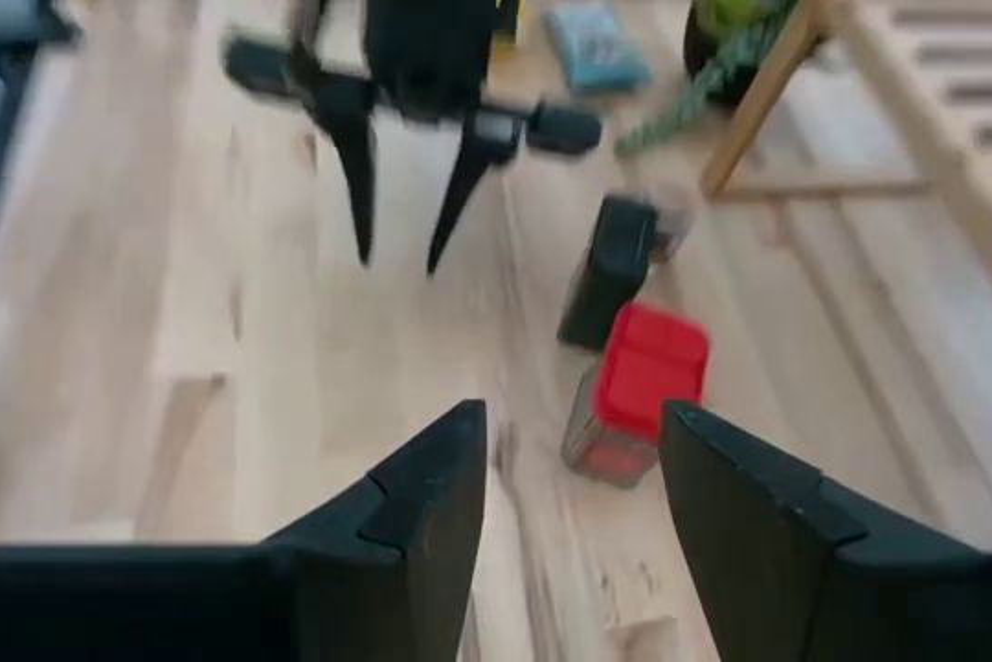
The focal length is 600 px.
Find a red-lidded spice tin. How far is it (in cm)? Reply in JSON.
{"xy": [645, 374], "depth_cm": 27.4}
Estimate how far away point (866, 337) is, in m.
0.409
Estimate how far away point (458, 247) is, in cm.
39.3
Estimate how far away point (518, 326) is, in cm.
37.2
